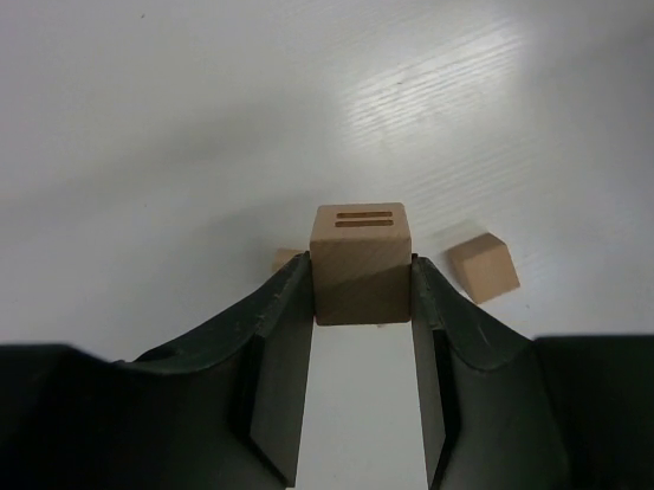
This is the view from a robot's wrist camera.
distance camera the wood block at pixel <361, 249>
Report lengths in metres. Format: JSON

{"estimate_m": 0.134}

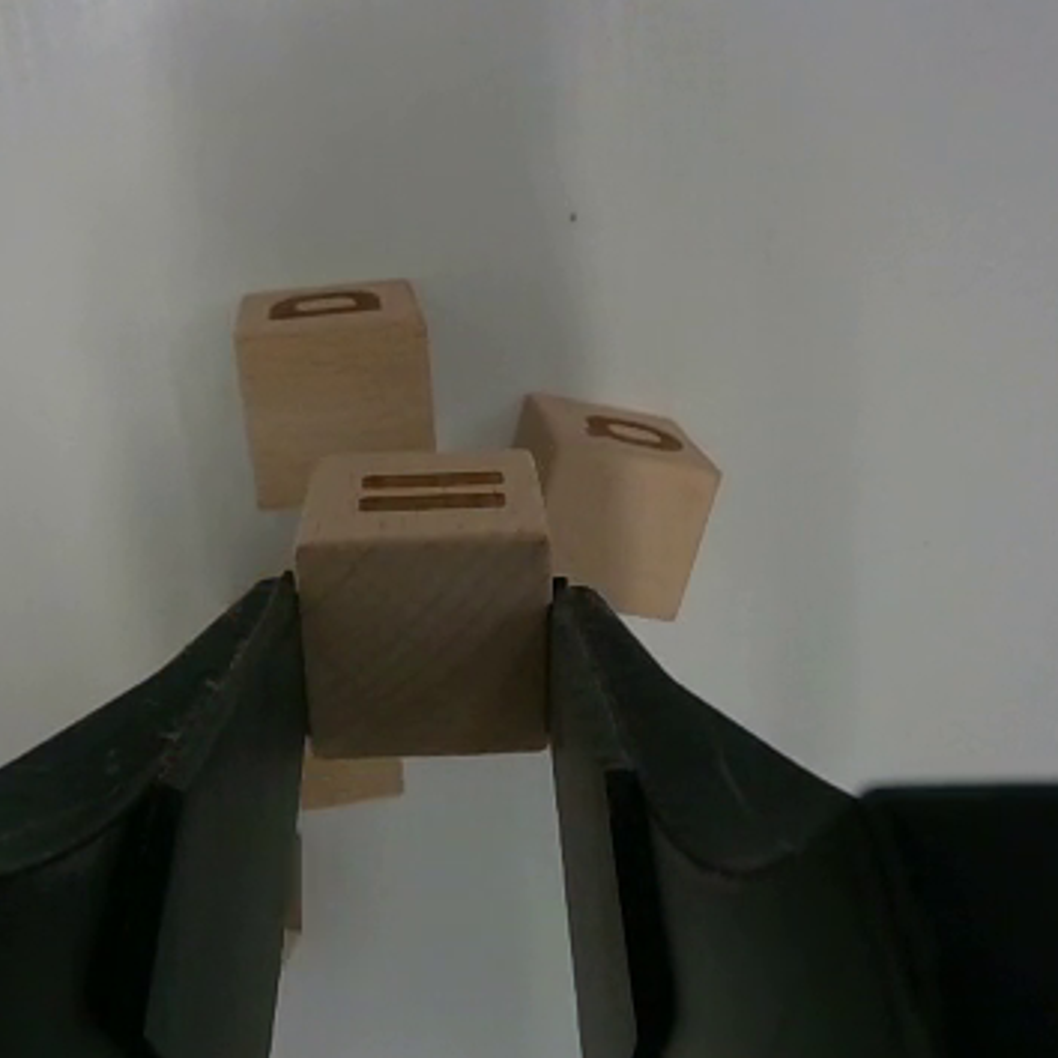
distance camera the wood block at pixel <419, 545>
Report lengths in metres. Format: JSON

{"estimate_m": 0.133}

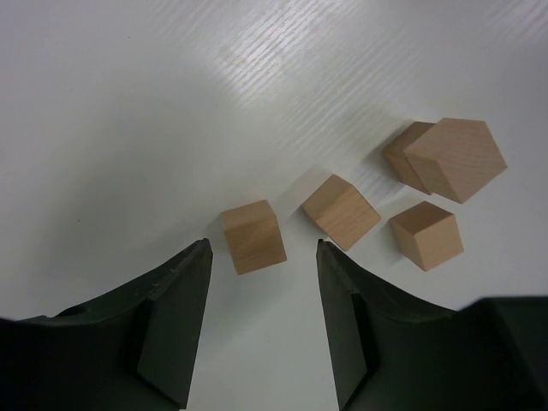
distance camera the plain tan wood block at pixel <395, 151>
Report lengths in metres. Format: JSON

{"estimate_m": 0.200}

